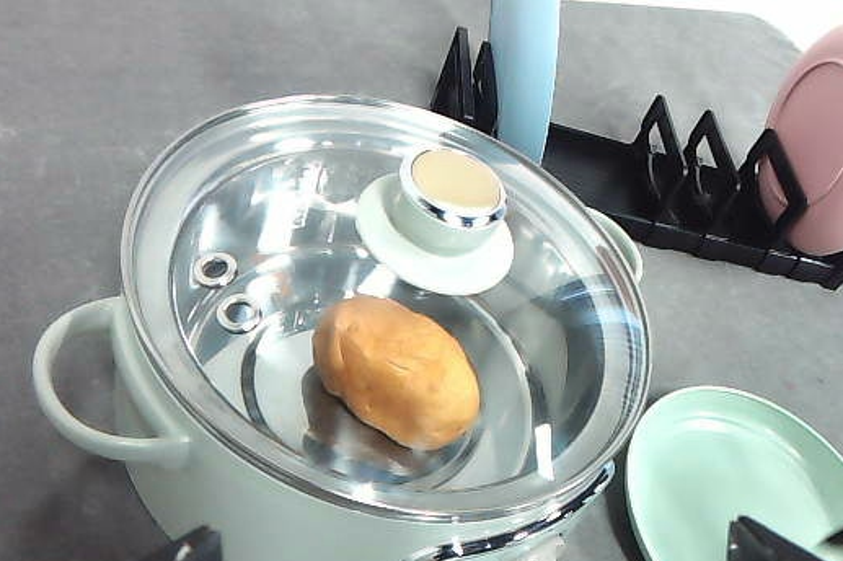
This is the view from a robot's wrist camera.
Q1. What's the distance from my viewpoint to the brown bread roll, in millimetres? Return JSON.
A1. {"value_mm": 355}

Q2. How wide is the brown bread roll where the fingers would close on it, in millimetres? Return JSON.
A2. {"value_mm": 62}

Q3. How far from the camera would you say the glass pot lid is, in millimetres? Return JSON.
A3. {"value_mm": 378}

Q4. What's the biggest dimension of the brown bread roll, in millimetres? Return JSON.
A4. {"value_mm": 92}

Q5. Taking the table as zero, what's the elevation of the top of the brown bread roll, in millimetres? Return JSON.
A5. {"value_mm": 107}

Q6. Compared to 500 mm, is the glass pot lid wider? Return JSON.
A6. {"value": false}

